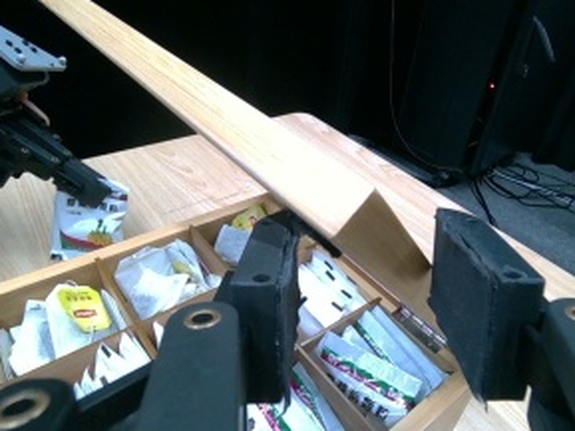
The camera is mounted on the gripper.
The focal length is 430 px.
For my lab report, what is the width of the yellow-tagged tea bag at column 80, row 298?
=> about 0.8 in
